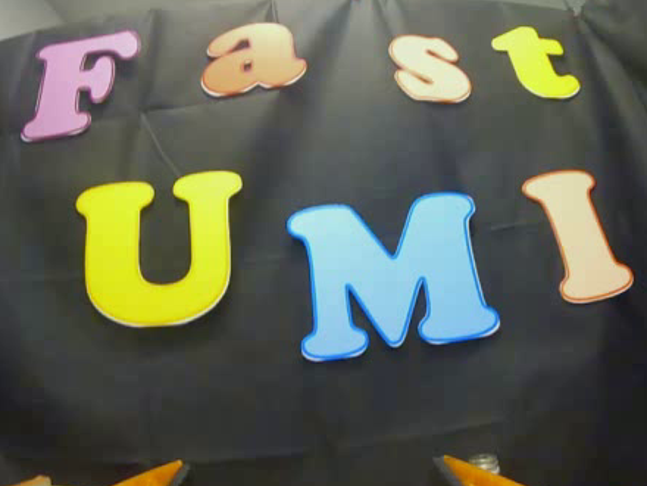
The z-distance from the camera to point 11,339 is 719 millimeters.
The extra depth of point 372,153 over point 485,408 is 175 millimeters.
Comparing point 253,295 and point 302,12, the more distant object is point 302,12.
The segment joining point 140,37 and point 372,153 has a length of 656 millimeters.
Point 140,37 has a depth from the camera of 1003 millimeters.
